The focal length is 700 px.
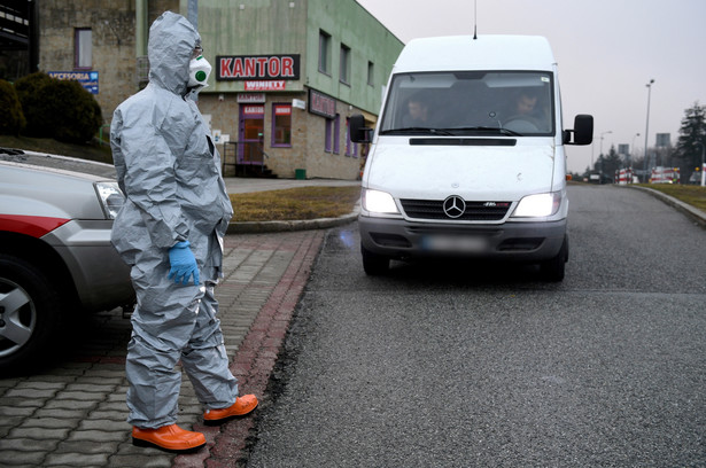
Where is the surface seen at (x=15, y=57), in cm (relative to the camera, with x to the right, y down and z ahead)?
(-1749, -913, 3631)

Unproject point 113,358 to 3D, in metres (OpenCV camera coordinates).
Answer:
(-1.53, 0.80, 4.47)

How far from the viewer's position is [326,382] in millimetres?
4168

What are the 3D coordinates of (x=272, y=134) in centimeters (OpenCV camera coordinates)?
(-354, -438, 3088)

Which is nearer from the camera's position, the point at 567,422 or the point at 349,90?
the point at 567,422

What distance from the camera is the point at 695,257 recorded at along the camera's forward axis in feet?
29.2

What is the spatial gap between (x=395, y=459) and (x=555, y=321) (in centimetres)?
294

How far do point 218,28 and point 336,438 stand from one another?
29566 mm

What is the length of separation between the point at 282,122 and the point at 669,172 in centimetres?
3640

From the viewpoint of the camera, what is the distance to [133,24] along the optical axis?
32188 millimetres

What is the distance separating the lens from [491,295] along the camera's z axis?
665cm

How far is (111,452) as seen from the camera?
3.04 meters

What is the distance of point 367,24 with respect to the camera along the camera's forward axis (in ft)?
128

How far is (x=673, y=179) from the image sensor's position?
53.2m

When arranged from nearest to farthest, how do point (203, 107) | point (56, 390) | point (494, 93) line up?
1. point (56, 390)
2. point (494, 93)
3. point (203, 107)

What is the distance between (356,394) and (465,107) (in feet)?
15.0

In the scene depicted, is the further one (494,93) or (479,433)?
(494,93)

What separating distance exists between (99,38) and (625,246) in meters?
29.1

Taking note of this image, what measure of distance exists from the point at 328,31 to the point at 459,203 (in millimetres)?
27528

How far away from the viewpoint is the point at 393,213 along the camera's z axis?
677cm

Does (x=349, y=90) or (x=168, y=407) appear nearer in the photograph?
(x=168, y=407)

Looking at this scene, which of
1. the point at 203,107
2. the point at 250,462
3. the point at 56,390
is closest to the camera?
the point at 250,462

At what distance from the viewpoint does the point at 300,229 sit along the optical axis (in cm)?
1126
